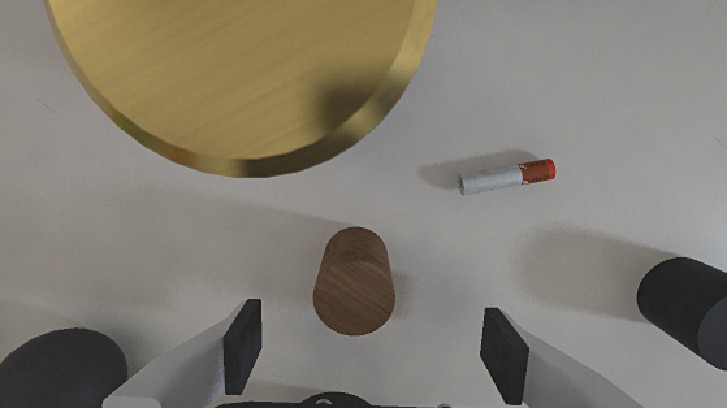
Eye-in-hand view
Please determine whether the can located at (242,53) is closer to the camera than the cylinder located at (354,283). yes
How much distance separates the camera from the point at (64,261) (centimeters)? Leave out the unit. 19.6
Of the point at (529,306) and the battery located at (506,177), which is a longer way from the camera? point at (529,306)
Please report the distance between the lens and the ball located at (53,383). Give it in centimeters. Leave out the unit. 15.9
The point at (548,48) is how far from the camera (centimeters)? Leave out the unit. 17.2
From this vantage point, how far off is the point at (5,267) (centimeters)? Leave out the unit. 19.6
